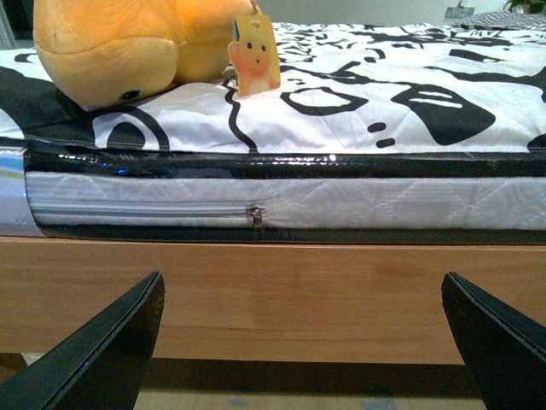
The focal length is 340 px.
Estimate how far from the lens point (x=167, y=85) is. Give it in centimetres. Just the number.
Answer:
30.3
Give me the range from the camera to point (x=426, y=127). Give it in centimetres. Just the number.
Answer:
27.0
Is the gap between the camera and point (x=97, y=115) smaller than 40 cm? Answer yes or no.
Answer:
yes
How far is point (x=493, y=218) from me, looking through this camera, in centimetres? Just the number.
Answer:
28.5
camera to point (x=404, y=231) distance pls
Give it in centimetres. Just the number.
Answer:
29.3
